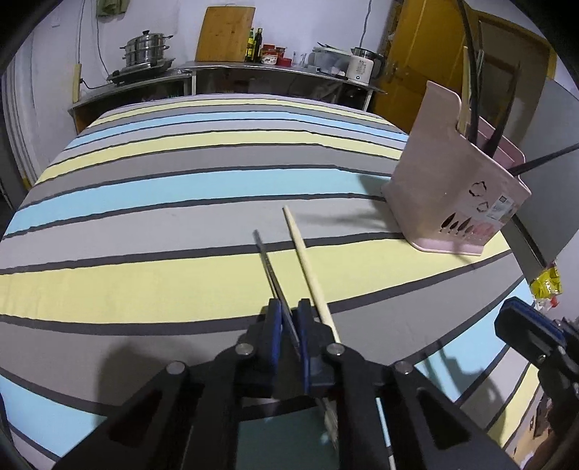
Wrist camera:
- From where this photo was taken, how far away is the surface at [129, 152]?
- Looks like 0.211 meters.
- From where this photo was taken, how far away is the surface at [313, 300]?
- Looks like 0.135 meters.
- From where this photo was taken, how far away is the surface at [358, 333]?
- Looks like 0.124 meters.
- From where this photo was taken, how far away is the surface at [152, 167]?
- Looks like 0.196 meters.
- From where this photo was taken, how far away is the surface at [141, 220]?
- Looks like 0.151 meters.
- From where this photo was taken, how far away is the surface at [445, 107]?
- Looks like 0.119 meters.
